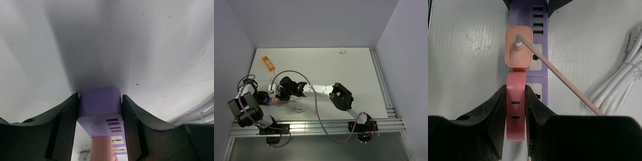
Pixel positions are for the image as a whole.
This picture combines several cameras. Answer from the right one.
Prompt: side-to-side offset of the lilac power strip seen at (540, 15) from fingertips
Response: right 2.9 cm

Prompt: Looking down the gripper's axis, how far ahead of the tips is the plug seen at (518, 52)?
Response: 2.7 cm

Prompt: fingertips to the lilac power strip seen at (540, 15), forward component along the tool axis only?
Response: 10.2 cm

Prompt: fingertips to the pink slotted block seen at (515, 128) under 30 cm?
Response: yep

